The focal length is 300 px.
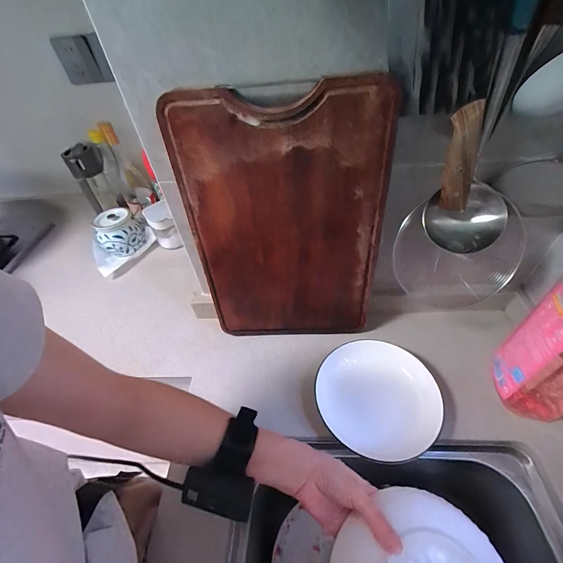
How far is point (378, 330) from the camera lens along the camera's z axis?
559 millimetres

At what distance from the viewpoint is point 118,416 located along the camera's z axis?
0.286m

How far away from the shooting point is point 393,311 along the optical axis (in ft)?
1.906

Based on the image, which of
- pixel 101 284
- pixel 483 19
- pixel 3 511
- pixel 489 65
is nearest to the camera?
pixel 3 511

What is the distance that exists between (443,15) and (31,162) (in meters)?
1.066

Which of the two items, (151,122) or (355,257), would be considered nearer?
(151,122)

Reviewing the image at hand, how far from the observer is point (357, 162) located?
1.111ft

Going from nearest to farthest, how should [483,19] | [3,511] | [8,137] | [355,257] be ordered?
1. [3,511]
2. [483,19]
3. [355,257]
4. [8,137]

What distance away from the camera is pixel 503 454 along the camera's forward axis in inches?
16.81

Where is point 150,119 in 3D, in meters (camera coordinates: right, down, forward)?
(-0.155, -0.192, 0.349)

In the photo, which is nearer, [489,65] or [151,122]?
[489,65]

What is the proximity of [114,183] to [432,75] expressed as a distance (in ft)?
2.663

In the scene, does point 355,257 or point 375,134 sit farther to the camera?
point 355,257

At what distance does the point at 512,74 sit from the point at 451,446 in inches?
18.75

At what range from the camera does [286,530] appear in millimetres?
478

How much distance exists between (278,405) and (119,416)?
0.257 metres

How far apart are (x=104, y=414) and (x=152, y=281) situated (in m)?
0.491

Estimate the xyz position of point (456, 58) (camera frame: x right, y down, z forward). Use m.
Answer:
(0.172, -0.219, 0.290)

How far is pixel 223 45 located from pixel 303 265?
0.892ft

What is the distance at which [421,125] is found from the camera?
1.107 ft

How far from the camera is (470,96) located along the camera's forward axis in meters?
0.306

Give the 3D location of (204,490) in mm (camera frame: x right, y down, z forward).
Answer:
(-76, 206, 291)

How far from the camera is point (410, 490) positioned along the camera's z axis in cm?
33.1
